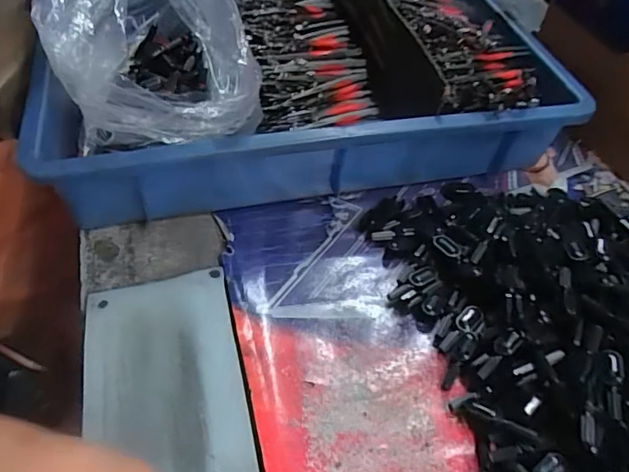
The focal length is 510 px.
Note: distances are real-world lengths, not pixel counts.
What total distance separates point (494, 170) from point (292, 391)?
272mm

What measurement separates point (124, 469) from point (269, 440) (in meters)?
0.12

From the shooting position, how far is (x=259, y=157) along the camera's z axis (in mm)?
361

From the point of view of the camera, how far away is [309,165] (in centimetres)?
38.4

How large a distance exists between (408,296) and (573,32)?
13.13 inches

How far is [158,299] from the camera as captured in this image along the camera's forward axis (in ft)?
1.15

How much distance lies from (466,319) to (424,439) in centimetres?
8.8

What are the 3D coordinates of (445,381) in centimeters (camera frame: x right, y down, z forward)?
(8.6, 9.5, 33.5)

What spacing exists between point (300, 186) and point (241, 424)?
7.32 inches

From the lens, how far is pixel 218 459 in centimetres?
29.2

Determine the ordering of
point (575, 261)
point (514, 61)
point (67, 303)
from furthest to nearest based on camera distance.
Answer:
point (67, 303), point (514, 61), point (575, 261)

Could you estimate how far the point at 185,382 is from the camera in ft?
1.03

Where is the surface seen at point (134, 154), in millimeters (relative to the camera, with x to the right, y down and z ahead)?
(-120, -54, 339)

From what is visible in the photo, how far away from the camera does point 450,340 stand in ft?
1.15

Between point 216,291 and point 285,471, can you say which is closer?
point 285,471

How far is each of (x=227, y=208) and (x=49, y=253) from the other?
11.94 inches

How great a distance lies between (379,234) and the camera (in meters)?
0.41

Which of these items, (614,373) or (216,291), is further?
(216,291)

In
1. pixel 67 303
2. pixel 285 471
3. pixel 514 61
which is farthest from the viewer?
pixel 67 303

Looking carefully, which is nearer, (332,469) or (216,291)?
(332,469)

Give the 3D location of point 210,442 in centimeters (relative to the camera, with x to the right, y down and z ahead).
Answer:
(-6.0, 11.9, 29.6)

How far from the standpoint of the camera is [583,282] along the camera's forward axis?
336mm

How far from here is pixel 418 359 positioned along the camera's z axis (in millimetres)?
345
